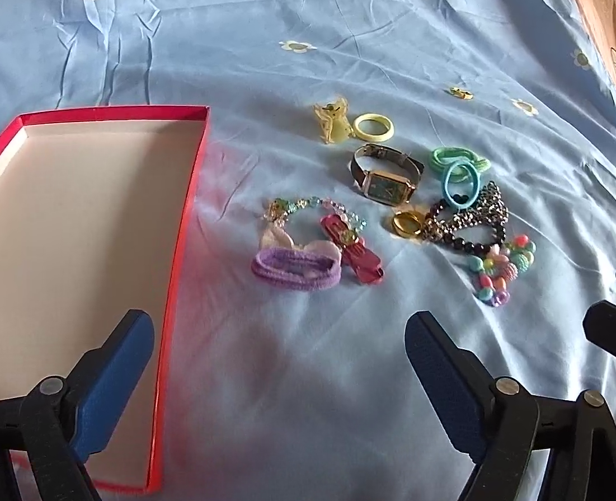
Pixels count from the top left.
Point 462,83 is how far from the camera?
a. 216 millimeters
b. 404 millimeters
b
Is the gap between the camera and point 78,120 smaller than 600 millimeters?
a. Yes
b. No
a
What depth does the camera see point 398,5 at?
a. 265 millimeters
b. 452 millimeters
b
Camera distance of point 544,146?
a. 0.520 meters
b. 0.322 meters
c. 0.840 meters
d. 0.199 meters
b
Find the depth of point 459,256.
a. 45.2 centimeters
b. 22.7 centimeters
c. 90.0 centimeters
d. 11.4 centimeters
b
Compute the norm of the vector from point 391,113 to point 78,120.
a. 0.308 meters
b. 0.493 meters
a
